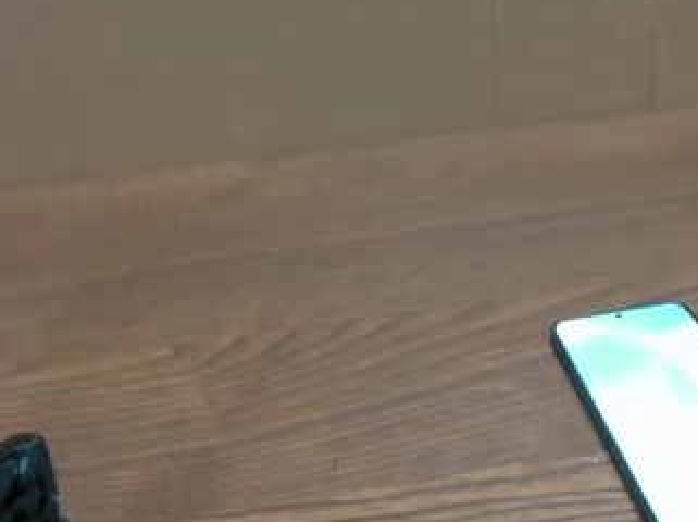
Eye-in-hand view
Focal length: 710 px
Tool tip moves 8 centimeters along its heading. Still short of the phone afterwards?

Yes.

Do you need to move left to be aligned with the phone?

No.

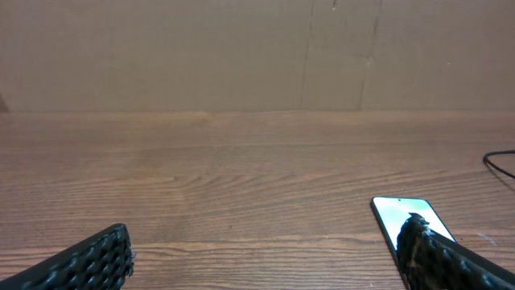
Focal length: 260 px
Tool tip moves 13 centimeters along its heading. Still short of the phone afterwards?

Yes.

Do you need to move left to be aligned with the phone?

No.

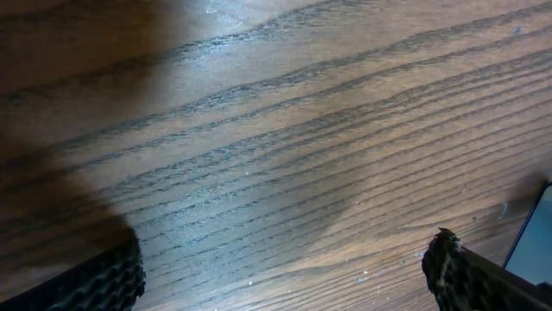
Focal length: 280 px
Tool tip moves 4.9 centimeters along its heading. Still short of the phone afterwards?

Yes.

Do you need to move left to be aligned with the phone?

No.

